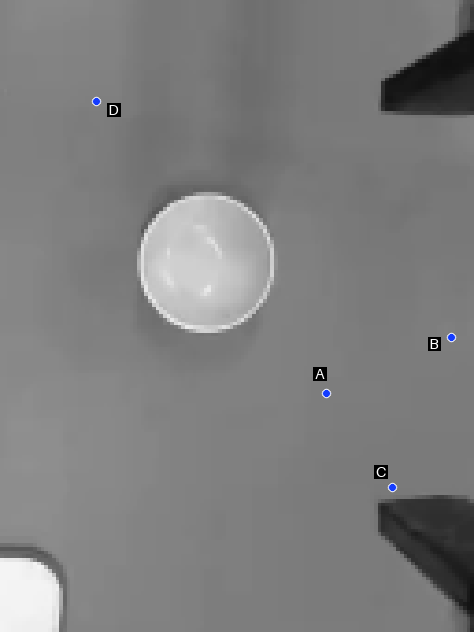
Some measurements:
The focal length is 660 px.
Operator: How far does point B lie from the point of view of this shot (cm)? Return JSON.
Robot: {"answer_cm": 68.4}
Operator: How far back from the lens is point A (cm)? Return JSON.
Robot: {"answer_cm": 65.8}
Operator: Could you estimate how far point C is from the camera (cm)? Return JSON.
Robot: {"answer_cm": 68.1}
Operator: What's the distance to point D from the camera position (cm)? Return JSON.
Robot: {"answer_cm": 58.3}
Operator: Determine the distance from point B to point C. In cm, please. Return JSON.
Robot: {"answer_cm": 16.2}
